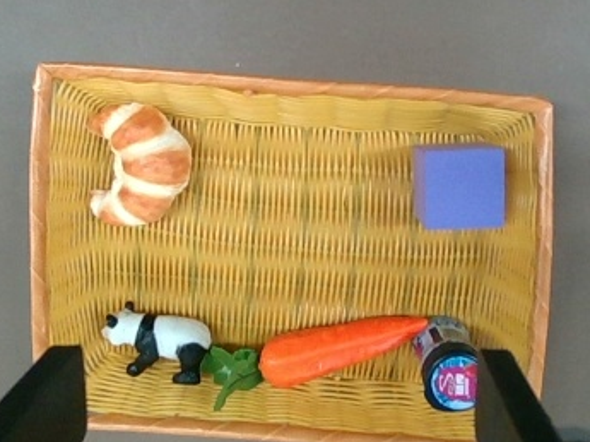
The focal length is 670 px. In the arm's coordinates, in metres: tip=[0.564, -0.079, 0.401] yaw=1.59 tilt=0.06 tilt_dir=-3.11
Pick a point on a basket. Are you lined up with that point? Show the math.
Basket: at (291, 232)
Spot straight below the gripper: (311, 199)
Offset right in the image ≈ -0.017 m
Offset up in the image ≈ -0.028 m
Image right, in the arm's axes = (cos(yaw), sin(yaw)) = (cos(1.59), sin(1.59)) = (-0.019, 1.000)
Image up, in the arm's axes = (-sin(yaw), cos(yaw)) = (-1.000, -0.019)
Move = offset right × image right + offset up × image up = -0.017 × (-0.019, 1.000) + (-0.028) × (-1.000, -0.019) = (0.028, -0.016) m
Target = tip + move = (0.564, -0.079) + (0.028, -0.016) = (0.592, -0.095) m
Distance to move = √(0.028² + (-0.016)²) = 0.032 m
Lined up (within 0.02 m)? 0.032 ≥ 0.02, so no
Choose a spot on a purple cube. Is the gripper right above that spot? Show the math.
Purple cube: at (459, 177)
Spot straight below the gripper: (311, 199)
Offset right in the image ≈ 0.112 m
Offset up in the image ≈ 0.022 m
Image right, in the arm's axes = (cos(yaw), sin(yaw)) = (cos(1.59), sin(1.59)) = (-0.019, 1.000)
Image up, in the arm's axes = (-sin(yaw), cos(yaw)) = (-1.000, -0.019)
Move = offset right × image right + offset up × image up = 0.112 × (-0.019, 1.000) + 0.022 × (-1.000, -0.019) = (-0.024, 0.112) m
Target = tip + move = (0.564, -0.079) + (-0.024, 0.112) = (0.540, 0.033) m
Distance to move = √((-0.024)² + 0.112²) = 0.115 m
Lined up (within 0.02 m)? 0.115 ≥ 0.02, so no
